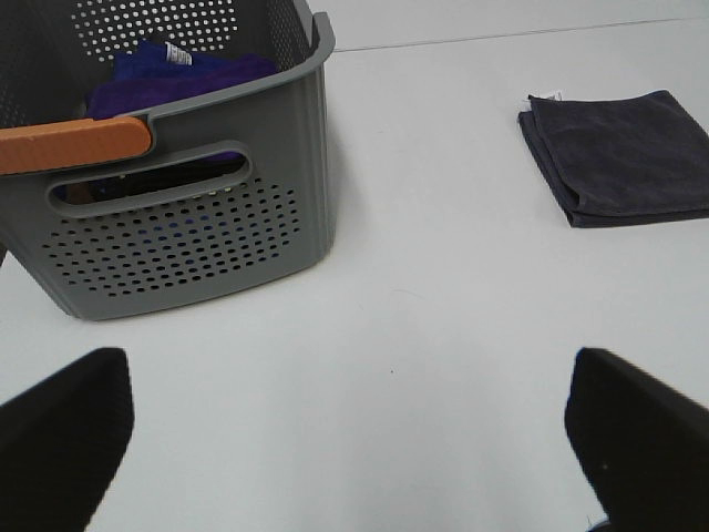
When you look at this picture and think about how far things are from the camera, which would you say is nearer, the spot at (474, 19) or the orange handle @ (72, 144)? the orange handle @ (72, 144)
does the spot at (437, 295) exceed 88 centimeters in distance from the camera no
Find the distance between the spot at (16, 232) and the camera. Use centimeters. ~33.5 centimeters
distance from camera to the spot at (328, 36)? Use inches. ~13.0 inches
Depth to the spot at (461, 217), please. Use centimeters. ~49.0 centimeters
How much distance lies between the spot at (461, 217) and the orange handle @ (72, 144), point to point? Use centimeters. ~31.8 centimeters
